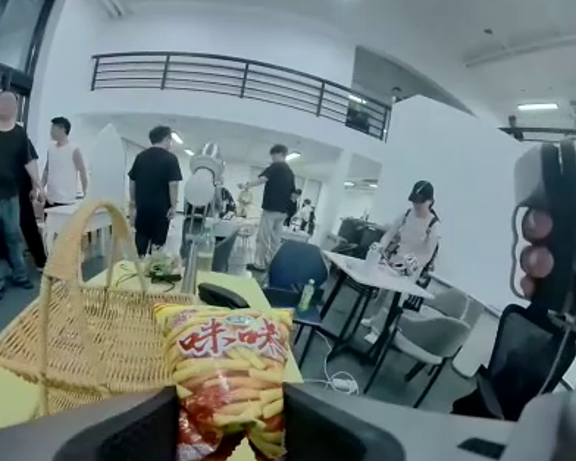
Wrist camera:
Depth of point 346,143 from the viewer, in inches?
Its depth is about 193.2 in.
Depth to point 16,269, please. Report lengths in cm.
Depth: 107.3 cm.
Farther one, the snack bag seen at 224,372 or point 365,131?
That would be point 365,131.
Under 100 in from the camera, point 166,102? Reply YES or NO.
NO
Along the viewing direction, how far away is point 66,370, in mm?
Estimated at 92 mm.
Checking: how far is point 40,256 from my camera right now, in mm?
About 1482 mm from the camera.
